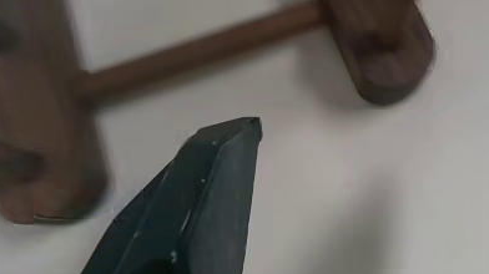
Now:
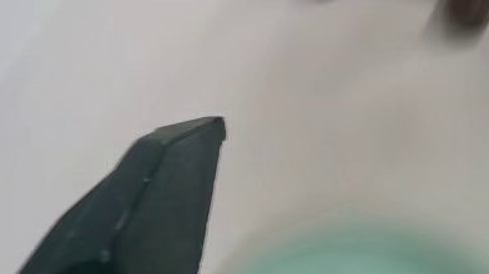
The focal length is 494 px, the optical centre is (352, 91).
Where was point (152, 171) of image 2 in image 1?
on the gripper
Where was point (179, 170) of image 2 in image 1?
on the gripper
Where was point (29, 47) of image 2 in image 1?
out of view
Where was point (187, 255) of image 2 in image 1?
on the gripper
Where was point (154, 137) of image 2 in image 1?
on the gripper
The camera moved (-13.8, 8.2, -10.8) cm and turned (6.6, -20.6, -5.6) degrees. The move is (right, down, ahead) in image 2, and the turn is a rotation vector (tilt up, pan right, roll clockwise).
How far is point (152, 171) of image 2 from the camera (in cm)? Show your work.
Match in image 1: it moves with the camera, so can't triangulate
Depth ≈ 7.1 cm
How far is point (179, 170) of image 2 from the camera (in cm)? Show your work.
Match in image 1: it moves with the camera, so can't triangulate
Depth ≈ 7.9 cm
